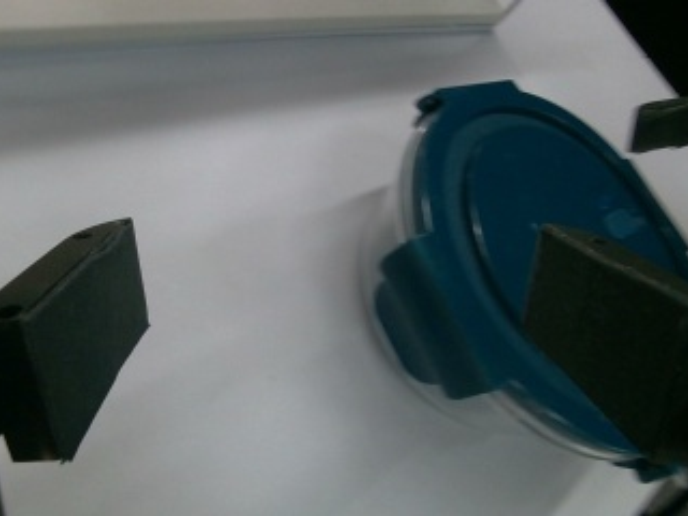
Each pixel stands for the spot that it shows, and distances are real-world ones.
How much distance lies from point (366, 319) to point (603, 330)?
12.6 cm

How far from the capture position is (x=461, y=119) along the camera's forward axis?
7.02 inches

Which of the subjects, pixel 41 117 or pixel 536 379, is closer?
pixel 536 379

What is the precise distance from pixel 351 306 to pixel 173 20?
150 millimetres

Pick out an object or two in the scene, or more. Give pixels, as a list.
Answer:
- container (534, 267)

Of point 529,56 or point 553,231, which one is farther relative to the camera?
point 529,56

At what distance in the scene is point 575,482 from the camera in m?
0.226

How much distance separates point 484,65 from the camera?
344mm

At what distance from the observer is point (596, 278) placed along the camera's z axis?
3.38 inches

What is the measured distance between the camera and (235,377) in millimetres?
166

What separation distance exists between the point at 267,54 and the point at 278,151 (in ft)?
0.202

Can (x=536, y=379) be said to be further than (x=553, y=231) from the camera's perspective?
Yes

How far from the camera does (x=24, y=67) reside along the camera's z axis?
0.172 metres

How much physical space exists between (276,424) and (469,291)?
3.26 inches

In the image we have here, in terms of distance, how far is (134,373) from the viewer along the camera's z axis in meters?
0.149

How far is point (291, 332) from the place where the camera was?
185 mm

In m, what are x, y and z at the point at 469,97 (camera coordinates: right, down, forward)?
(0.049, -0.063, 0.187)

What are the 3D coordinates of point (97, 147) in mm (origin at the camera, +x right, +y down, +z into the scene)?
(-97, -44, 174)
